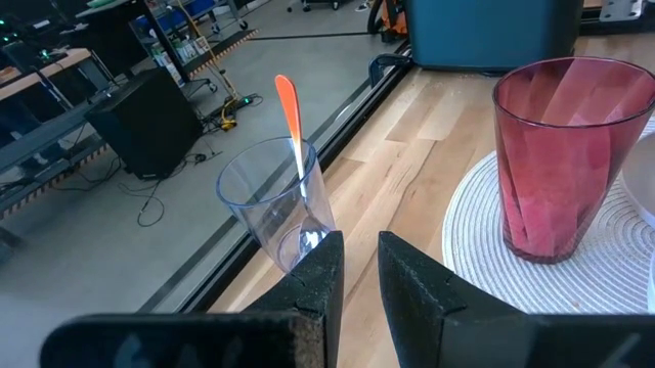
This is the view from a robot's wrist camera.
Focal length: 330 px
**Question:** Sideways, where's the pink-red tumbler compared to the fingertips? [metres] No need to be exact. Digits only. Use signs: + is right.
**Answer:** +0.13

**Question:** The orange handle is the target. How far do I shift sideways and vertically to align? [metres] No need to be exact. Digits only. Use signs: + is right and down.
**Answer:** -0.04, -0.02

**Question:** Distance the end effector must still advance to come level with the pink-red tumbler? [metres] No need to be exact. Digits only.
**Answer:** 0.10

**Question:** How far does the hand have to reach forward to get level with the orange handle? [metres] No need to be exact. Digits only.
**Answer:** 0.18

